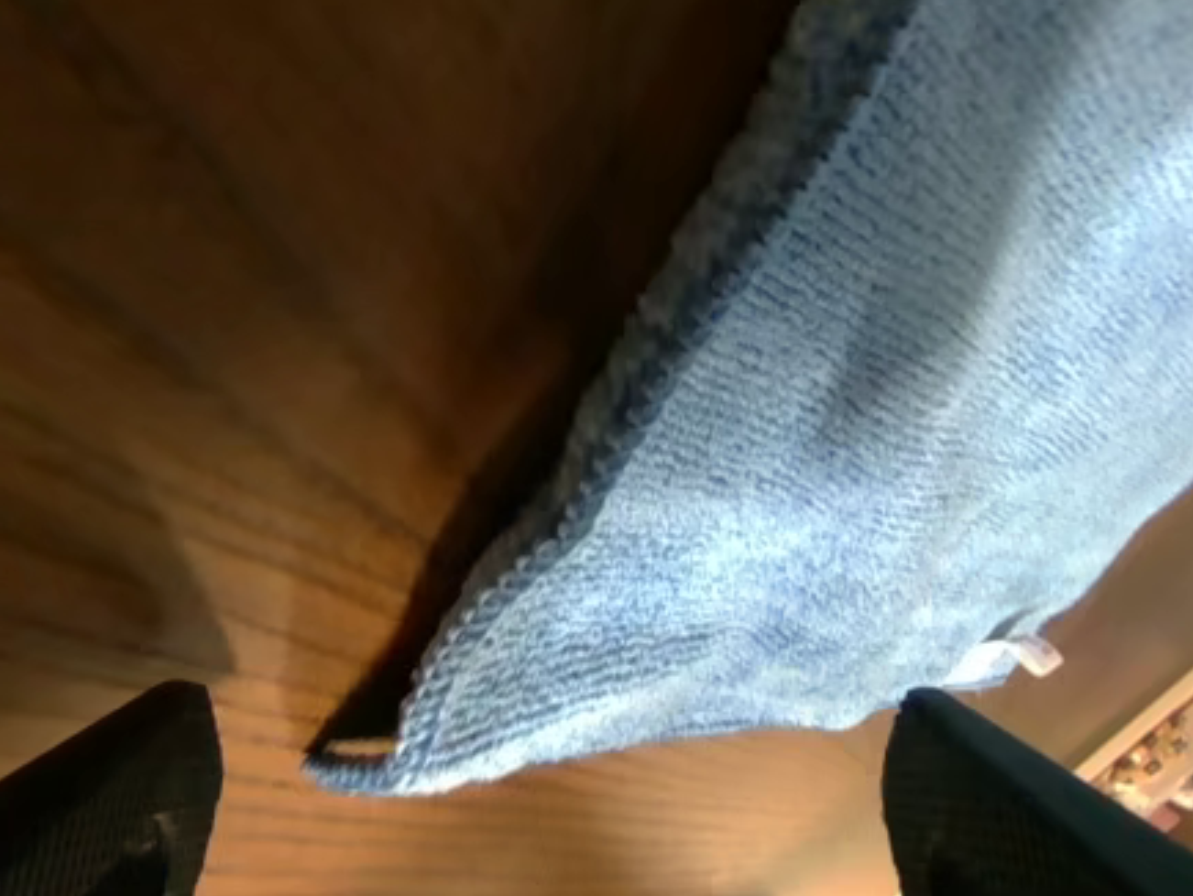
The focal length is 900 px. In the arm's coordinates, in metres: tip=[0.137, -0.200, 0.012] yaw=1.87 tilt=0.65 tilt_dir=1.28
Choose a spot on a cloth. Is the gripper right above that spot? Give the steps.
Cloth: pixel (1045, 234)
Spot straight below the gripper: (477, 643)
Offset right in the picture ≈ 0.096 m
Offset up in the picture ≈ 0.021 m
Picture right, in the arm's axes = (cos(yaw), sin(yaw)) = (cos(1.87), sin(1.87)) = (-0.295, 0.956)
Picture up, in the arm's axes = (-sin(yaw), cos(yaw)) = (-0.956, -0.295)
Move = offset right × picture right + offset up × picture up = 0.096 × (-0.295, 0.956) + 0.021 × (-0.956, -0.295) = (-0.048, 0.086) m
New position = tip + move = (0.137, -0.200) + (-0.048, 0.086) = (0.089, -0.114) m
Distance to move = √((-0.048)² + 0.086²) = 0.098 m
Lined up (within 0.02 m)? 0.098 ≥ 0.02, so no
